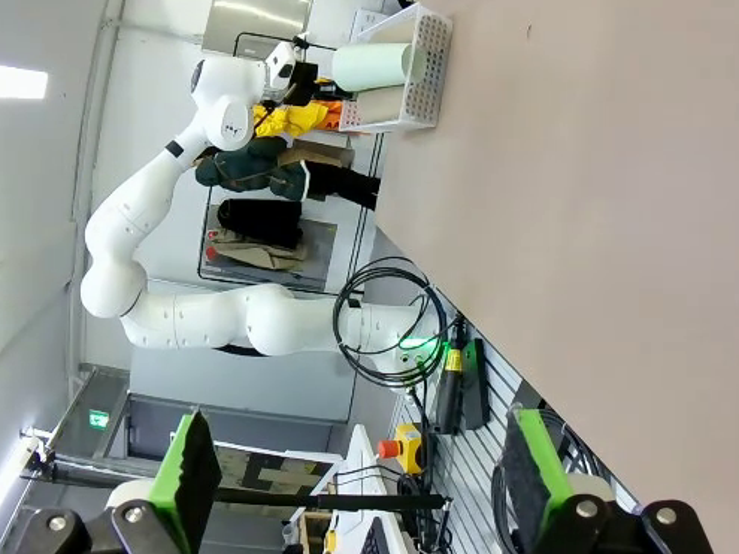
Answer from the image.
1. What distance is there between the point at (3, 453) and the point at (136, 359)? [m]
roughly 1.64 m
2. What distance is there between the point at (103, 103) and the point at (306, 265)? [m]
roughly 2.14 m
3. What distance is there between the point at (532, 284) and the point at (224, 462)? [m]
roughly 0.83 m
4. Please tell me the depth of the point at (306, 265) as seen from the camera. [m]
roughly 4.46 m
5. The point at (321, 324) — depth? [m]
roughly 1.01 m
